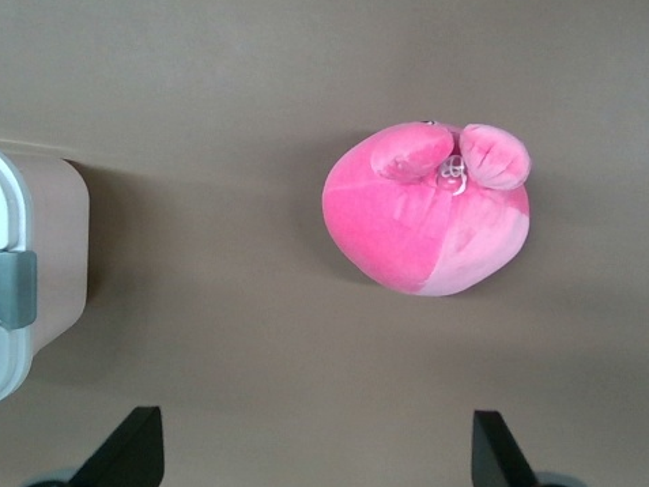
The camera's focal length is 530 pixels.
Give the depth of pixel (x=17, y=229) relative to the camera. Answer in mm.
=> 444 mm
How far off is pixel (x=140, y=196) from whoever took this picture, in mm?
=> 579 mm
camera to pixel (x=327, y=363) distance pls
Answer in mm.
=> 589 mm
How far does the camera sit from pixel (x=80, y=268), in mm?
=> 575 mm
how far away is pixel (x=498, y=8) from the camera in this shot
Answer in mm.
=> 495 mm
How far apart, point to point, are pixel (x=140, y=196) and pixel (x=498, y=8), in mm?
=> 416 mm
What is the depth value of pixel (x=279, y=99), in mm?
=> 540 mm
